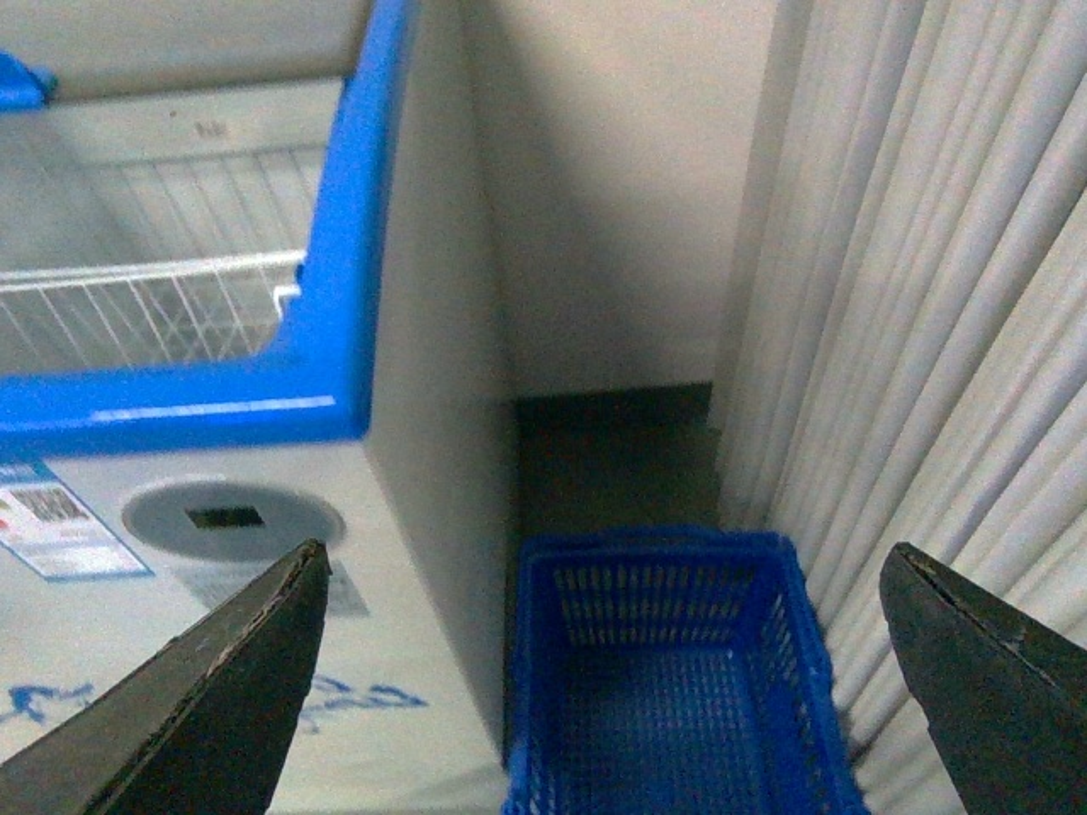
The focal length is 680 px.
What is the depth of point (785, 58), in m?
0.68
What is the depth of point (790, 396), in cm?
73.8
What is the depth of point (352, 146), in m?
0.40
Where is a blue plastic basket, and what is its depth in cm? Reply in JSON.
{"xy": [673, 663], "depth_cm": 89.7}
